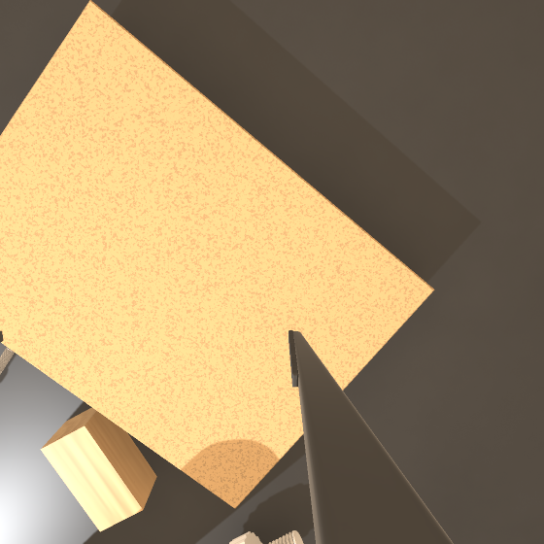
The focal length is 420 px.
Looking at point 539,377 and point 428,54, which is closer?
point 428,54

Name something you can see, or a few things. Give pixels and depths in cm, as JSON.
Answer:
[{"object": "block", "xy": [101, 467], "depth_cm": 25.5}, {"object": "box", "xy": [178, 261], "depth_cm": 23.4}]

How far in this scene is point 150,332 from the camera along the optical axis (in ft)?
0.793

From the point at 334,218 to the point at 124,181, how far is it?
0.377ft

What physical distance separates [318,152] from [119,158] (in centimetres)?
11.3

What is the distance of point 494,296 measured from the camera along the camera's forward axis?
267 millimetres

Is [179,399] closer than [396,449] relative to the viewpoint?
Yes

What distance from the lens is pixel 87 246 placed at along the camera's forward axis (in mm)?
233

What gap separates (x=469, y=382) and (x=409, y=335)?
2.07 inches

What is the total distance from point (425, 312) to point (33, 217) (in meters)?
0.238

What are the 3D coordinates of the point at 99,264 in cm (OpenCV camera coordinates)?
(-9.6, -0.4, 23.5)

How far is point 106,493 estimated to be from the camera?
258 mm

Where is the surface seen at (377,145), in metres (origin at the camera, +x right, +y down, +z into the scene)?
(0.063, -0.075, 0.250)

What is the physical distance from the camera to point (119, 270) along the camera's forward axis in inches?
9.26

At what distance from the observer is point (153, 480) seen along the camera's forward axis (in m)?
0.286

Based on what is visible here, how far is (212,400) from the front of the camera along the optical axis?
0.249 metres

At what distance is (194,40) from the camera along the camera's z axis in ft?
0.787

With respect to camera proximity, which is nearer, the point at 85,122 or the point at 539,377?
the point at 85,122
